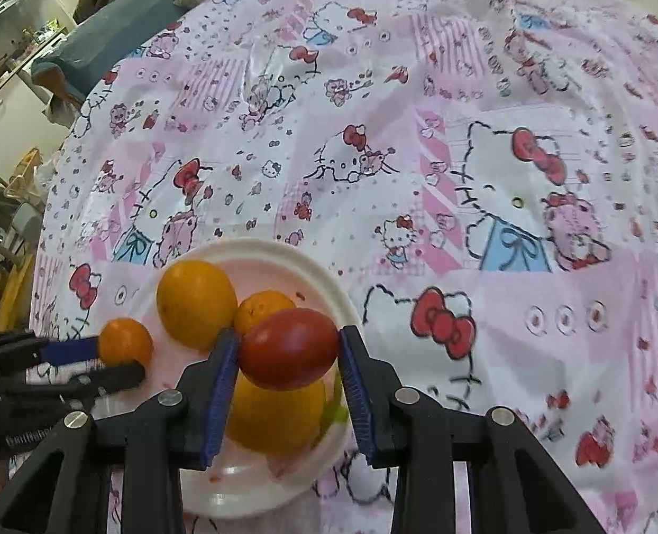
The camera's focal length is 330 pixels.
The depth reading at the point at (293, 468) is 6 inches.
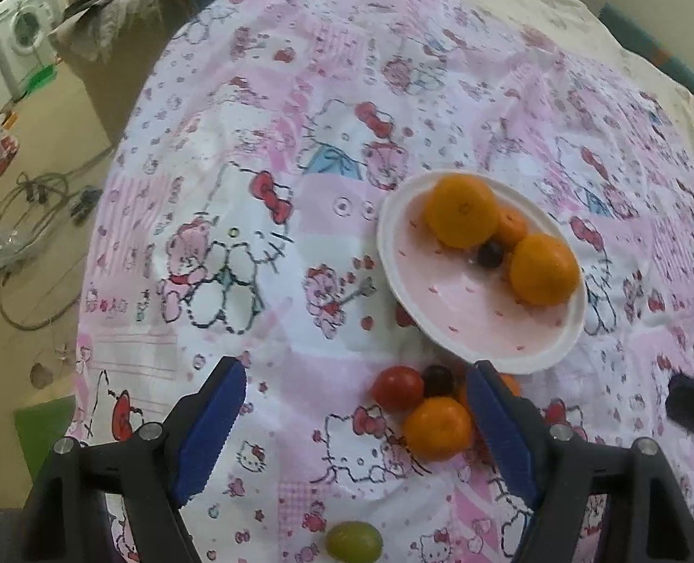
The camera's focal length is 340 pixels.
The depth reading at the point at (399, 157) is 12 inches.
